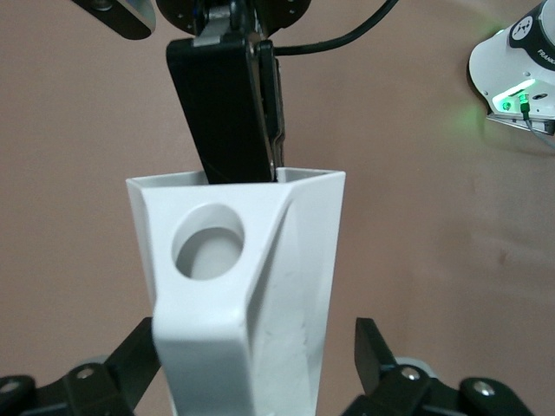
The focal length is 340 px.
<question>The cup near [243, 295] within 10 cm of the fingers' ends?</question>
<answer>Yep.</answer>
